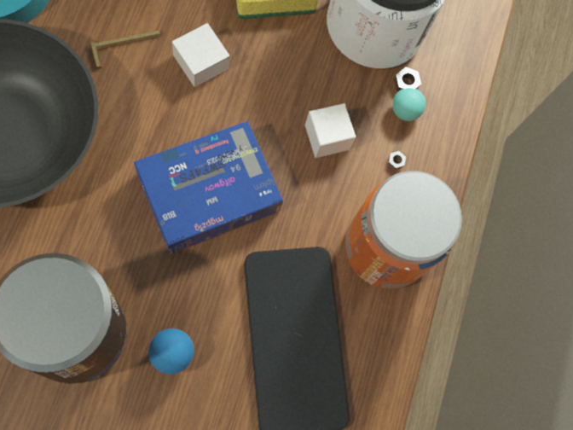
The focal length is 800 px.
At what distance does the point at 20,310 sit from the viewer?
1.625ft

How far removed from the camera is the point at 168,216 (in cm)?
60.3

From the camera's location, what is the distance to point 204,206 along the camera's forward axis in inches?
23.92

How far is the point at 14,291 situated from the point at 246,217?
0.187 m

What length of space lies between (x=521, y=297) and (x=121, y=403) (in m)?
0.834

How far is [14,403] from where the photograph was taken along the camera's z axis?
585 mm

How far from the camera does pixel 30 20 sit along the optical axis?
0.666 m

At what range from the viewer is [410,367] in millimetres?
619

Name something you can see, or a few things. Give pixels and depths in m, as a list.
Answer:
- hex key (116, 43): 0.665 m
- ball (170, 351): 0.573 m
- bowl (11, 113): 0.640 m
- nut (408, 75): 0.682 m

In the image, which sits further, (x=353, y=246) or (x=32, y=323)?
(x=353, y=246)

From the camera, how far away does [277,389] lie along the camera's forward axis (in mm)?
597

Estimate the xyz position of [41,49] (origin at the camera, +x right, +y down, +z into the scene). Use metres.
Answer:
(-0.191, -0.129, 0.631)

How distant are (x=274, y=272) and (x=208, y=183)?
85mm

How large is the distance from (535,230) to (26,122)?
0.906 m

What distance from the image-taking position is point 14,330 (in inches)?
19.36

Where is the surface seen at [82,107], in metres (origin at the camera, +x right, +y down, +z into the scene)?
(-0.158, -0.083, 0.626)
